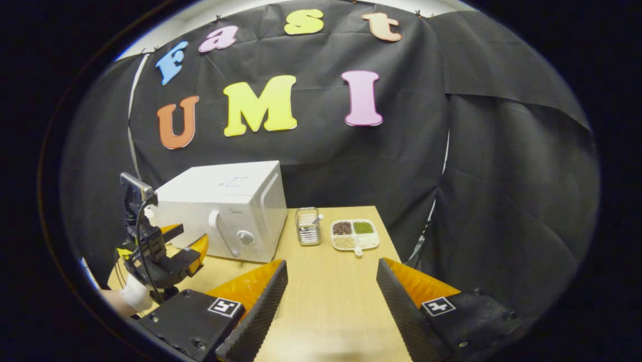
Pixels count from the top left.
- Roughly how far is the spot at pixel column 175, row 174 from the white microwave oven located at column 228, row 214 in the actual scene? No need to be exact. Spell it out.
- Thirty-one inches.
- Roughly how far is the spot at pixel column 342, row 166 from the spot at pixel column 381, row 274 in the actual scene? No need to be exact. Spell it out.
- Twenty-nine inches.
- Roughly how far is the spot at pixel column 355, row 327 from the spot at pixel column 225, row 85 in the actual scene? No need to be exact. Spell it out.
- Forty-five inches.
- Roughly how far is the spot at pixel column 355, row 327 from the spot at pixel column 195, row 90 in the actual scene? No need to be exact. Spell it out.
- Forty-eight inches.
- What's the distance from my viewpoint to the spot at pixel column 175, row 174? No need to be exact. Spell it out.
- Thirty-two inches.
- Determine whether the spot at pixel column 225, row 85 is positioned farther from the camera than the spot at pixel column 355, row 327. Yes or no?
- Yes.
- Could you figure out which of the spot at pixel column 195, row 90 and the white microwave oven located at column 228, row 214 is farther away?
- The spot at pixel column 195, row 90.
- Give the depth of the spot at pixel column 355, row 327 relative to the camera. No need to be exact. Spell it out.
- Eleven inches.
